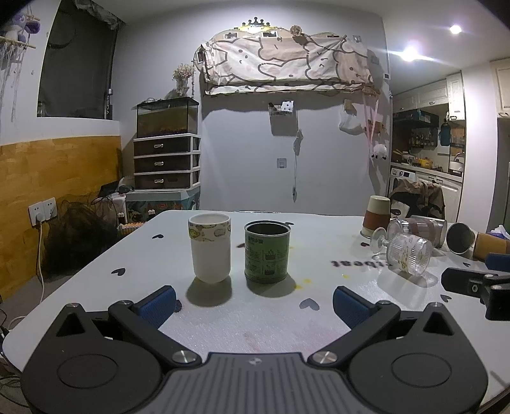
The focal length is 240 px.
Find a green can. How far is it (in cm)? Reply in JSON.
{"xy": [266, 238], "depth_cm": 35.1}
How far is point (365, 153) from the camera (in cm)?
122.6
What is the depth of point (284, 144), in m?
1.261
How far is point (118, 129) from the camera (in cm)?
124.7
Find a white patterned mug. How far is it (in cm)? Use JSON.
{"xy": [209, 229], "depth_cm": 32.9}
